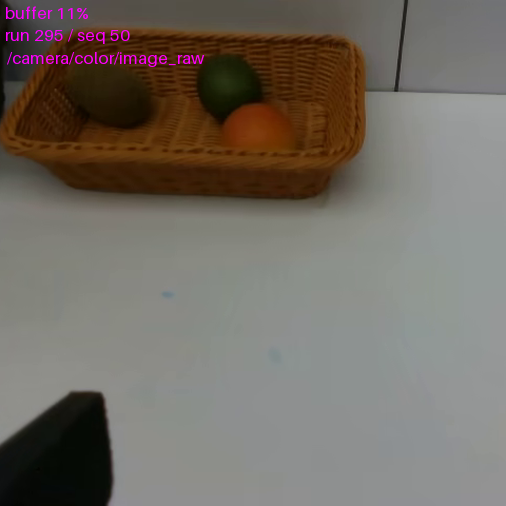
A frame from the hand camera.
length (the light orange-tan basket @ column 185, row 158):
11.7 inches
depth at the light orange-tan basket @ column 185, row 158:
19.2 inches
